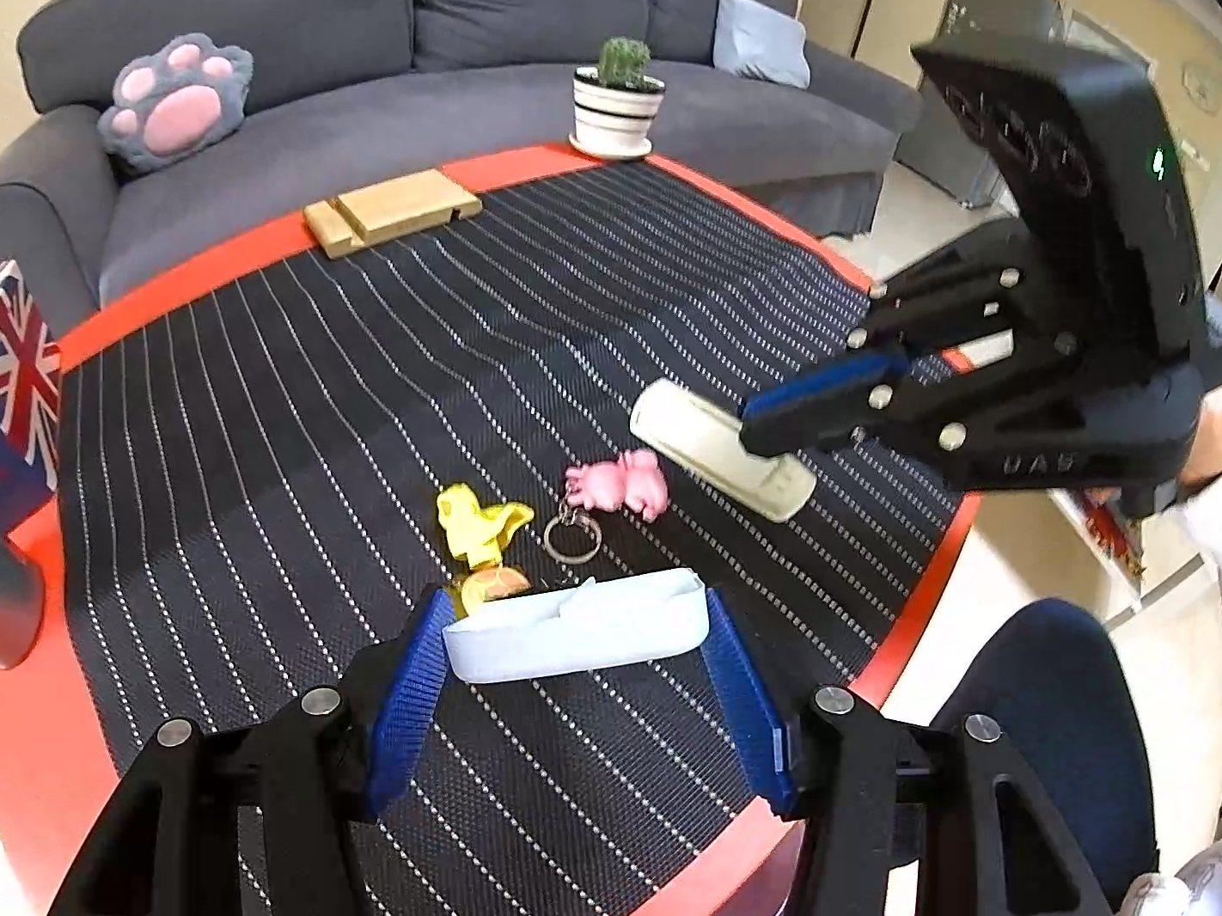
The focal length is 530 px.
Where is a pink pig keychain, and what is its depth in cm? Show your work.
Pixel: (631, 480)
Edges: (543, 536), (658, 465)
Size in pixels = √((658 - 543)² + (536 - 465)²) = 135 px
Actual size ≈ 6.1 cm
Distance from the camera = focal length · actual size / size in pixels = 530 · 6.1 / 135 = 23.9 cm
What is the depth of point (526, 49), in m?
0.903
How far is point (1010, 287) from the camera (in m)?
0.122
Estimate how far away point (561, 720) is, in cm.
17.9
